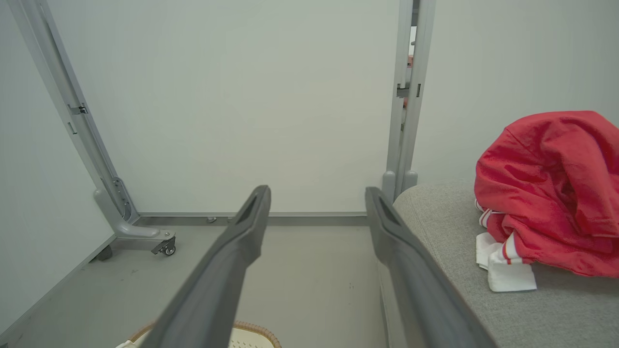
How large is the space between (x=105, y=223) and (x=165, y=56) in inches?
21.80

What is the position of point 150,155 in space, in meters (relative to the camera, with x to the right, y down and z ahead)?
(-0.527, -0.055, 0.769)

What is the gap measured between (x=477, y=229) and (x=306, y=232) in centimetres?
57.3

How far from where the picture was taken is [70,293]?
66.2cm

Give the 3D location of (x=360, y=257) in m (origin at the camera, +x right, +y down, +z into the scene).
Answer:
(0.151, 0.255, 0.713)

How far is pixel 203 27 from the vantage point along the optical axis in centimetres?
59.0

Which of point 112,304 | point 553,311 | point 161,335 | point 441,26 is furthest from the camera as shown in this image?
point 112,304

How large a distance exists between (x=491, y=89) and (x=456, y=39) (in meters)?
0.16

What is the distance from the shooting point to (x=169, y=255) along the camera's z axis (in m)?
0.78

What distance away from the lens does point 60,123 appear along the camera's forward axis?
599 mm

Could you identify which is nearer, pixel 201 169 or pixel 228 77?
pixel 228 77

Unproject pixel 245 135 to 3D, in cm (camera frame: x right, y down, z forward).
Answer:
(-19.4, -11.3, 71.3)

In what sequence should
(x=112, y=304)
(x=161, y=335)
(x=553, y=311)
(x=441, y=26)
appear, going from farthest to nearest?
(x=112, y=304), (x=441, y=26), (x=553, y=311), (x=161, y=335)

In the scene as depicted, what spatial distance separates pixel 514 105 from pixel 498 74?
0.333 ft

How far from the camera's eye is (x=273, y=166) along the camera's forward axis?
75.2cm

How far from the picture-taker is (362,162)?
0.72 metres

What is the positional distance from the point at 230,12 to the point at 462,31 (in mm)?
563

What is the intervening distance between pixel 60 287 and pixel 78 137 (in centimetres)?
41.2

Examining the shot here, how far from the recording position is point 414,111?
647 millimetres

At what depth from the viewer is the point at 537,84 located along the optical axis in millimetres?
586

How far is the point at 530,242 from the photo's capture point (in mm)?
225

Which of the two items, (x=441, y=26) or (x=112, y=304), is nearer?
(x=441, y=26)

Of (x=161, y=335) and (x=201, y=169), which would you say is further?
(x=201, y=169)
